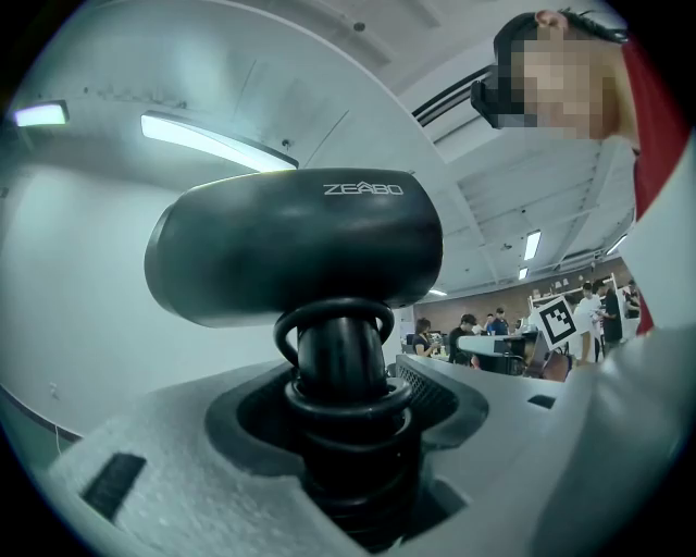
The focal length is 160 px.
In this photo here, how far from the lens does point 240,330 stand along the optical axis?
43.39 inches

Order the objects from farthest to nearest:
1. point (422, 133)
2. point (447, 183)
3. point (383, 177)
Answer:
1. point (447, 183)
2. point (422, 133)
3. point (383, 177)

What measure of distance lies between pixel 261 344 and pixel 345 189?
56.29 inches

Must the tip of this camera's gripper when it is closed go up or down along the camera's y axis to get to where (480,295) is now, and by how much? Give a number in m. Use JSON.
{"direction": "down", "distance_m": 0.589}

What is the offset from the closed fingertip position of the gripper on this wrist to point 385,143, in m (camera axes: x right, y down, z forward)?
(0.309, -1.185, 1.033)

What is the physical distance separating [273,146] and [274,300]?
1.667 m

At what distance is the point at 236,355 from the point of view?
103.2 cm

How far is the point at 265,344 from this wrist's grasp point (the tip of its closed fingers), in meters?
1.379

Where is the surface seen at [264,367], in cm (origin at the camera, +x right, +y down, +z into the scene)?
(-5.0, 5.5, 8.5)

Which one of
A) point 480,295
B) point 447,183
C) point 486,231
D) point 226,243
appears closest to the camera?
point 226,243

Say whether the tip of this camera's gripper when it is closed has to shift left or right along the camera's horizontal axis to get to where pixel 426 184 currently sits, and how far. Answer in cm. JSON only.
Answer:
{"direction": "right", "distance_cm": 72.0}

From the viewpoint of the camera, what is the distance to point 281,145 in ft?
3.716

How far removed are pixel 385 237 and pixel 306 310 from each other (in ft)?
0.179

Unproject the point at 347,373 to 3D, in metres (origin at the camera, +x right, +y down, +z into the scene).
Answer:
(0.000, 0.049, 0.075)

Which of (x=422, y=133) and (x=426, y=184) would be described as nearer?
(x=422, y=133)

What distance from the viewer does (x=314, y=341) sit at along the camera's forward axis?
3.15 inches

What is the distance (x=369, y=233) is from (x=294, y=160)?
1258mm

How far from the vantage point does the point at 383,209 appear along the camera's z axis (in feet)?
0.263

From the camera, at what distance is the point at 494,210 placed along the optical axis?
5.814ft

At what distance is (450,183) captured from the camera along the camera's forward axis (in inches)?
49.49

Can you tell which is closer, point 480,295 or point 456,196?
point 456,196

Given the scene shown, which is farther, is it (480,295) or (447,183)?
(480,295)

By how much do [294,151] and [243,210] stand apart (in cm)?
163.1

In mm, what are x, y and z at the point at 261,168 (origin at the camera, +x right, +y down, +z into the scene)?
(-611, -771, 957)

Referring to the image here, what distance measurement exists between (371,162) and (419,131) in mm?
575

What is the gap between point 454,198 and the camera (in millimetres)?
1494

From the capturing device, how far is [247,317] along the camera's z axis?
8.8 centimetres
